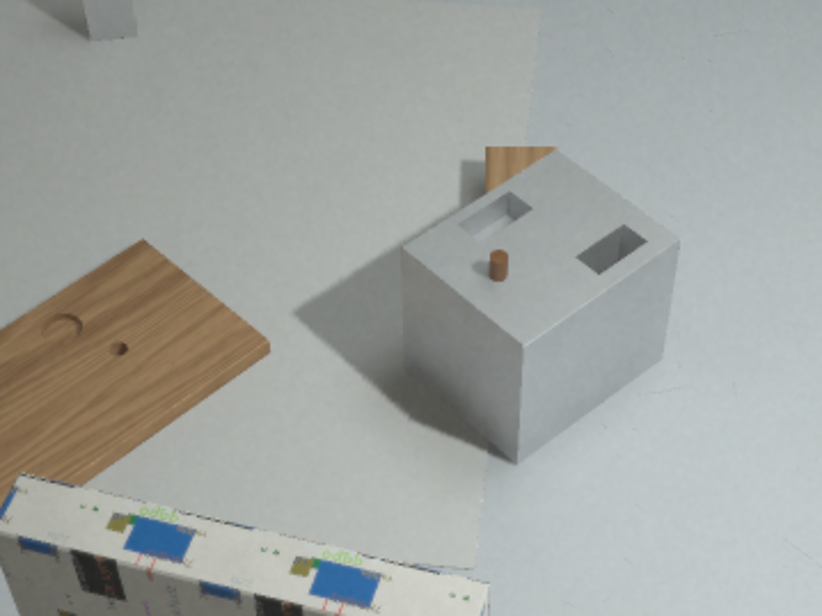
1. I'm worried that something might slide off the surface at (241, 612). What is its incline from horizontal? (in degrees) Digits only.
90
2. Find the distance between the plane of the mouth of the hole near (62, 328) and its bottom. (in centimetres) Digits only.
0.4
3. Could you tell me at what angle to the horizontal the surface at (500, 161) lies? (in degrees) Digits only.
2
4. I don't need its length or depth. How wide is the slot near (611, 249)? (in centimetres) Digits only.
1.4
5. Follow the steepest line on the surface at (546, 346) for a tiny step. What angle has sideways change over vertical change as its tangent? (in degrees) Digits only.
1
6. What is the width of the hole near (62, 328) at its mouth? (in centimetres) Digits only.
1.8
